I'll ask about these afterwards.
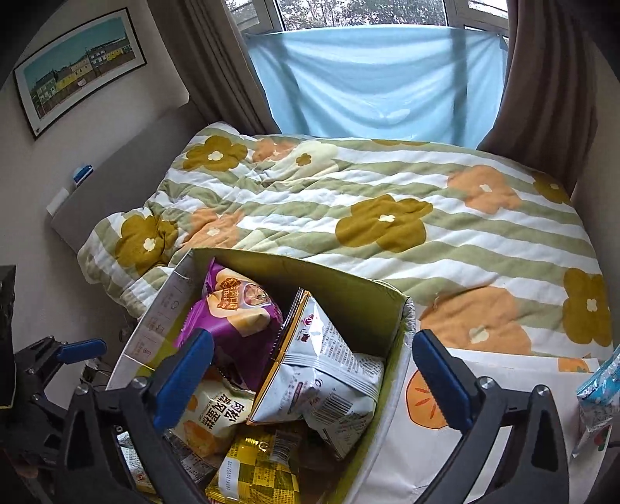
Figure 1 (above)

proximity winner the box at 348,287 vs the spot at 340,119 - The box at 348,287
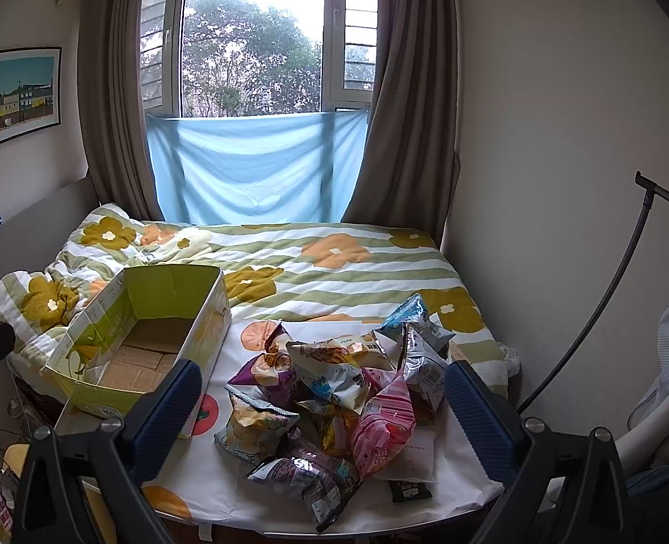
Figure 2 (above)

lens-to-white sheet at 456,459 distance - 31.1cm
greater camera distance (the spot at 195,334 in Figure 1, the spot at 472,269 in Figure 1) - The spot at 472,269 in Figure 1
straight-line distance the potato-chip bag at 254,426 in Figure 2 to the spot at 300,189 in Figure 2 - 148.6cm
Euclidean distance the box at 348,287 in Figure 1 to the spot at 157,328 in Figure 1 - 21.7cm
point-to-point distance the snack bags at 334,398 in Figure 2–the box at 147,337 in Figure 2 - 41.6cm
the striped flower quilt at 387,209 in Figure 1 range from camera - 65.8cm
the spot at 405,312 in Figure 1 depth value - 16.8cm
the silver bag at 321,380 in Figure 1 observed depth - 14.0cm
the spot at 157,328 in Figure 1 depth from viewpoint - 22.7cm
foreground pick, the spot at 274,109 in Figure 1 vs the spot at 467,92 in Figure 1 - The spot at 467,92 in Figure 1
